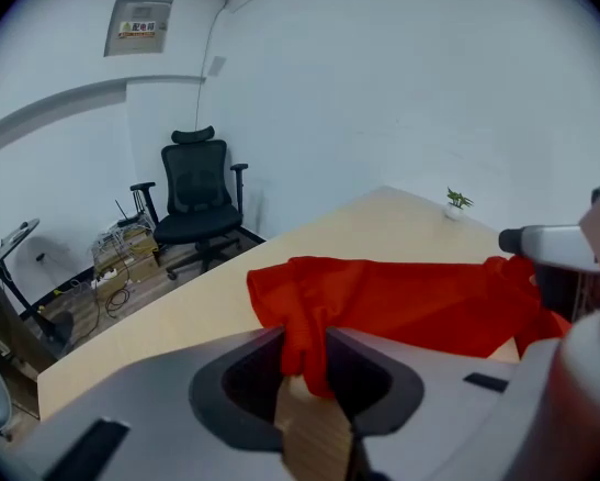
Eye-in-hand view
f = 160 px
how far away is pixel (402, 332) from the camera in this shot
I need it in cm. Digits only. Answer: 12.5
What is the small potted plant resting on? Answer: the light wooden table
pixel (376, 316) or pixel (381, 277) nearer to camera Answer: pixel (376, 316)
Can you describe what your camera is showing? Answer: Dark gripper jaws hold part of a red cloth spread on a pale wooden table, with a small potted plant on the table and a black office chair and cardboard boxes by the white walls behind.
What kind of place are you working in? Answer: an office-like room with white walls
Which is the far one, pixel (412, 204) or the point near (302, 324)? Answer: pixel (412, 204)
